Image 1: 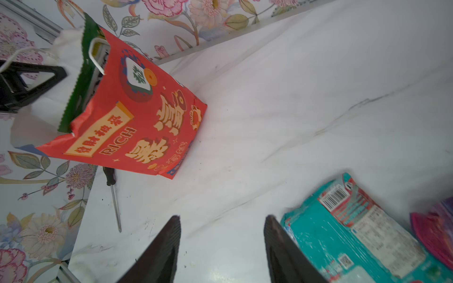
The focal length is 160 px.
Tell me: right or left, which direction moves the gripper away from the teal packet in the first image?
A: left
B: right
A

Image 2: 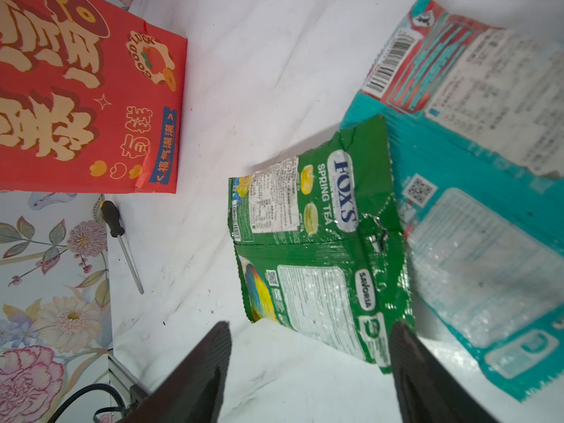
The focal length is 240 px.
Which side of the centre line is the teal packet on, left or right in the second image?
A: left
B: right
B

